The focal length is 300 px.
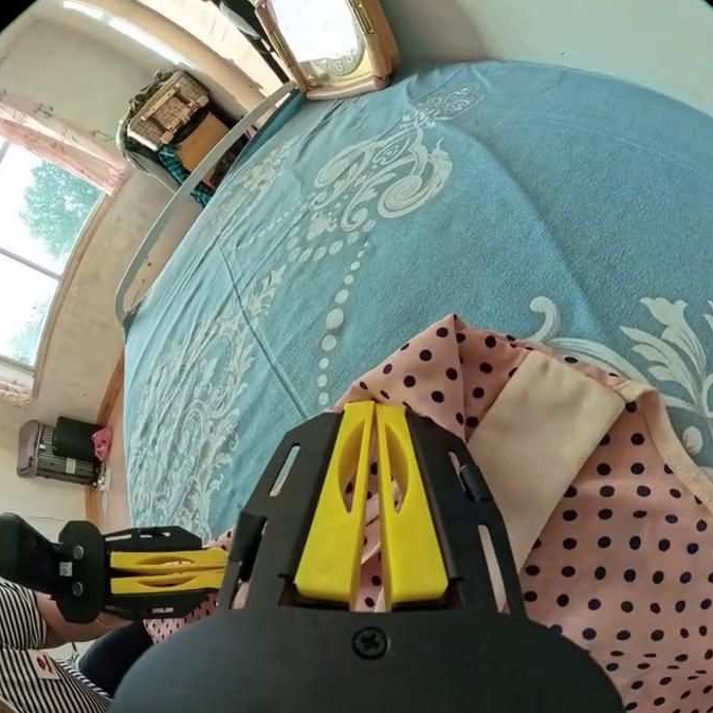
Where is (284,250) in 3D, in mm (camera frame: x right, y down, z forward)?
(-103, -154, 413)

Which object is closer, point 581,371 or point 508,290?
point 581,371

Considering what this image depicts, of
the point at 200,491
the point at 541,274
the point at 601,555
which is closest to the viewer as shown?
the point at 601,555

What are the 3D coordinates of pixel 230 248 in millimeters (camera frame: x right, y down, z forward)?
(-247, -220, 549)

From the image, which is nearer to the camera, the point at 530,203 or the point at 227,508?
the point at 530,203

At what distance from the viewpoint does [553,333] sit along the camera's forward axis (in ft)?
0.56

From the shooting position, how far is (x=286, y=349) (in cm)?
32.0

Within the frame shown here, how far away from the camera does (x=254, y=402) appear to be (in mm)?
320

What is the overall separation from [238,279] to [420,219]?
1.029 ft

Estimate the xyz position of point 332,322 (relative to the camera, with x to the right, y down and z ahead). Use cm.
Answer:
(-2.3, -3.4, 29.3)

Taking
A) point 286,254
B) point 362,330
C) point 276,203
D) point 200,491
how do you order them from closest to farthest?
point 362,330 → point 200,491 → point 286,254 → point 276,203

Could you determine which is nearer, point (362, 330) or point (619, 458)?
point (619, 458)

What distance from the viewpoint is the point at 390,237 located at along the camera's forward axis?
29.4cm

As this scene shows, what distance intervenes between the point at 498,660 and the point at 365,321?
25.4cm

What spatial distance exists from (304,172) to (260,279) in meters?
0.24

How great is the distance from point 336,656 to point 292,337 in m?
0.30

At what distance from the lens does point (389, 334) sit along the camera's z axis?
247 millimetres

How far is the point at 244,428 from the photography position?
313 mm

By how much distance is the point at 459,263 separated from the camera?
0.23m

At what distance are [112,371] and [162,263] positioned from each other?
1.51 metres

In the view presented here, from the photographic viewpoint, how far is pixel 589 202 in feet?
0.60

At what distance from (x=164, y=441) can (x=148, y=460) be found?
0.256ft

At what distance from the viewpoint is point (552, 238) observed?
0.19m
